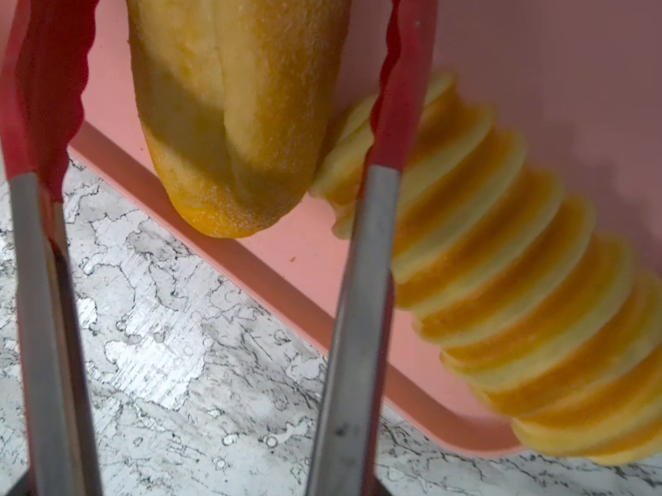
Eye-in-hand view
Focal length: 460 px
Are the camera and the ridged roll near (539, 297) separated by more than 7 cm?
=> Yes
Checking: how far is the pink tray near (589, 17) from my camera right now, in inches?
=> 7.3 in
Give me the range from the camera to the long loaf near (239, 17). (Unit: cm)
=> 11.6 cm
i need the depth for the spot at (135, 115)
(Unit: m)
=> 0.164 m
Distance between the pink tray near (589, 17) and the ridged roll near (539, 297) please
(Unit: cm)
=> 9.6 cm
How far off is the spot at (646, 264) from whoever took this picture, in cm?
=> 21.4 cm
